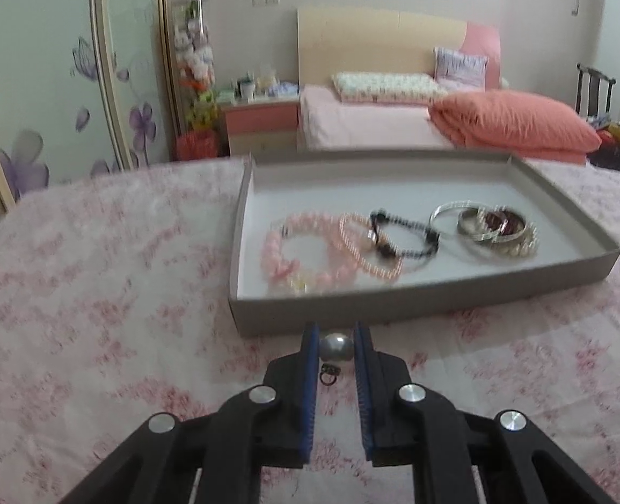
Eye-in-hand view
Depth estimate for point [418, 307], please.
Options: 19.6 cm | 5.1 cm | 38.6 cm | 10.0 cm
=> 19.6 cm
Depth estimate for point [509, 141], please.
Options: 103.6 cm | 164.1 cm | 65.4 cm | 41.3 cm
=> 103.6 cm
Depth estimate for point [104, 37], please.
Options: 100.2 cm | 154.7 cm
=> 100.2 cm
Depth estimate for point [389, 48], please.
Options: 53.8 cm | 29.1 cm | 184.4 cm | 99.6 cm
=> 184.4 cm
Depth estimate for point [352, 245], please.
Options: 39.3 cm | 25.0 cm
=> 25.0 cm
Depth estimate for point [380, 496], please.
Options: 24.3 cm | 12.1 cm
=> 12.1 cm
